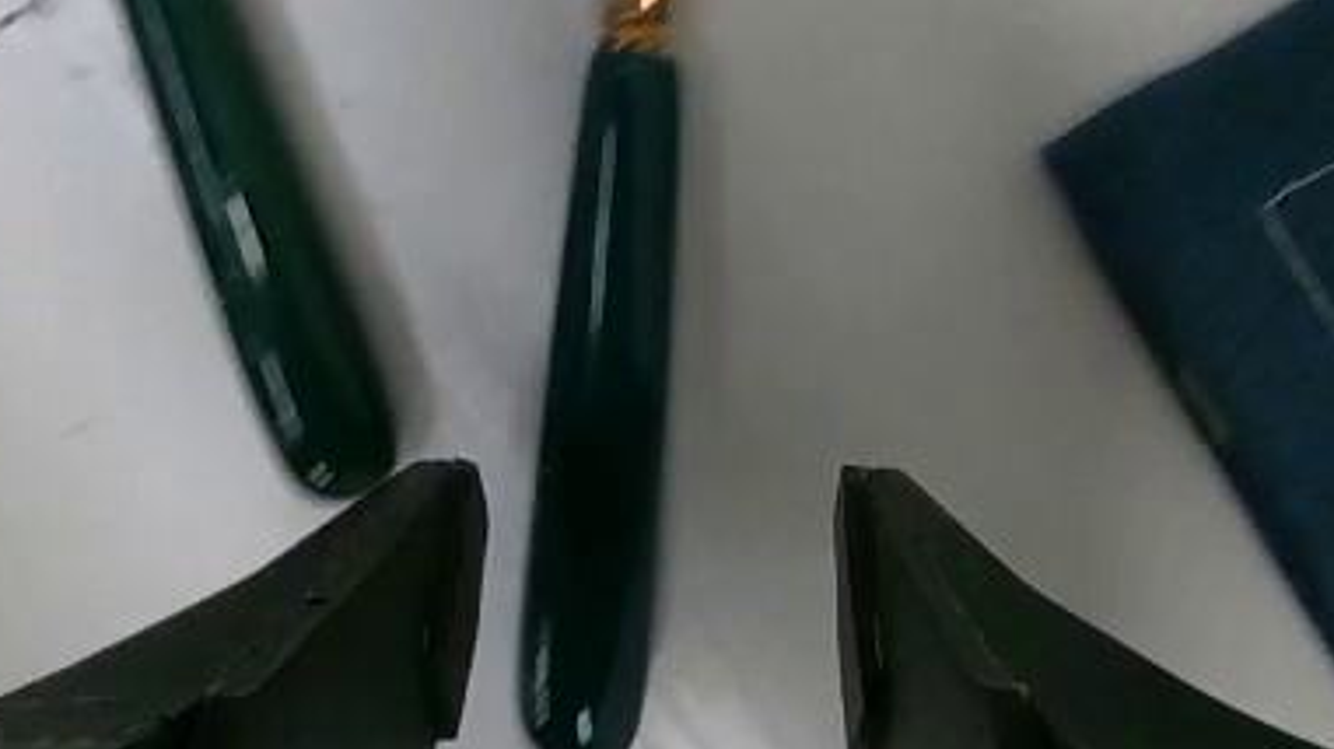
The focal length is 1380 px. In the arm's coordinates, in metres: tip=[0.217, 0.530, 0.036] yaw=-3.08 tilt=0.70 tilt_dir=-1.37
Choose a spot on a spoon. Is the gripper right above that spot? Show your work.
Spoon: pixel (593, 533)
Going straight down, the gripper lands at: (662, 482)
Offset right in the picture: about -0.007 m
Offset up in the picture: about -0.006 m
Picture right, in the arm's axes = (cos(yaw), sin(yaw)) = (cos(-3.08), sin(-3.08)) = (-0.998, -0.062)
Picture up, in the arm's axes = (-sin(yaw), cos(yaw)) = (0.062, -0.998)
Move = offset right * picture right + offset up * picture up = -0.007 * (-0.998, -0.062) + (-0.006) * (0.062, -0.998) = (0.007, 0.006) m
Goal = tip + move = (0.217, 0.530) + (0.007, 0.006) = (0.224, 0.536) m
Distance to move = sqrt(0.007^2 + 0.006^2) = 0.009 m
Lined up (within 0.02 m)? 0.009 < 0.02, so yes
